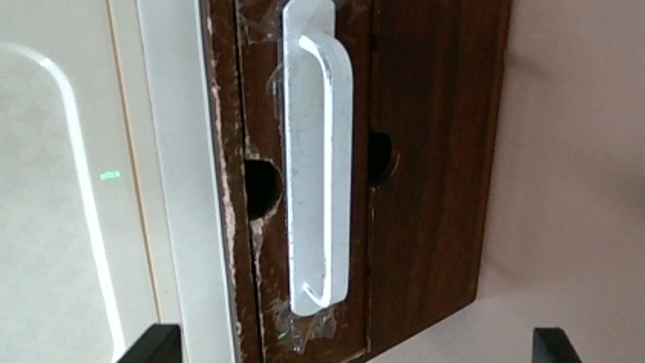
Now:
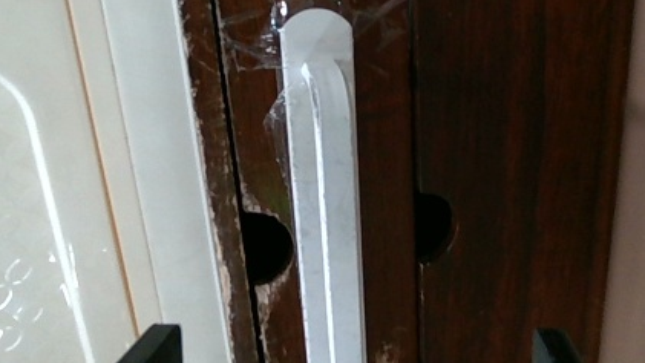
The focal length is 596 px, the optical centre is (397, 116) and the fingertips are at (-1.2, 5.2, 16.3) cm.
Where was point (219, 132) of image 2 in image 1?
[233, 95]
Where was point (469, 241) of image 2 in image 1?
[406, 166]
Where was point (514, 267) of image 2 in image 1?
[433, 183]
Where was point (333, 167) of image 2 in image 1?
[339, 116]
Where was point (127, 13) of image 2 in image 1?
out of view
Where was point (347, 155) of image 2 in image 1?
[348, 106]
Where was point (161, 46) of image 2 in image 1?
[183, 26]
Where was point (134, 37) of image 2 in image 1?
[161, 19]
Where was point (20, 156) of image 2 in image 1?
[56, 130]
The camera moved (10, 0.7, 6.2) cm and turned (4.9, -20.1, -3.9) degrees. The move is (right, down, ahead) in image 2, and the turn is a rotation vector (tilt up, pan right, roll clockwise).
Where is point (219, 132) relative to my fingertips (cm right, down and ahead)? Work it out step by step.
Match in image 1: (233, 95)
Lens distortion: small
Corrected for the turn = (233, 95) rotated by (-4.9, 20.1, 3.9) degrees = (446, 143)
Disparity in x = 446 - 219 = 227 px
Pixels from centre = 446 - 397 = 49 px
Depth = (focal length * move right - pixels from centre * move ahead) / disparity = (596 * 10 - 49 * 6.2) / 227 = (5960 - 303.8) / 227 = 5656.2 / 227 = 24.9 cm
Right of the camera = (x - centre x) * depth / focal length = (219 - 397) * 24.9 / 596 = -7.4 cm
Down from the camera = (y - centre y) * depth / focal length = (132 - 116) * 24.9 / 596 = 0.7 cm
From the fingertips = (right, down, depth) - fingertips = (-7.4, 0.7, 24.9) - (-1.2, 5.2, 16.3) = (-6.2, -4.5, 8.6) cm
Would the fingertips close on that exact spot? no
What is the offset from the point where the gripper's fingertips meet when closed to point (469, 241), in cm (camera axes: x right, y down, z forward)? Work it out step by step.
Match in image 1: (406, 166)
Lens distortion: small
Corrected for the turn = (406, 166) rotated by (-4.9, 20.1, 3.9) degrees = (621, 232)
Disparity in x = 621 - 469 = 152 px
Pixels from centre = 621 - 397 = 224 px
Depth = (focal length * move right - pixels from centre * move ahead) / disparity = (596 * 10 - 224 * 6.2) / 152 = (5960 - 1388.8) / 152 = 4571.2 / 152 = 30.1 cm
Right of the camera = (x - centre x) * depth / focal length = (469 - 397) * 30.1 / 596 = 3.6 cm
Down from the camera = (y - centre y) * depth / focal length = (241 - 116) * 30.1 / 596 = 6.3 cm
From the fingertips = (right, down, depth) - fingertips = (3.6, 6.3, 30.1) - (-1.2, 5.2, 16.3) = (4.8, 1.1, 13.8) cm
Would the fingertips close on that exact spot? no
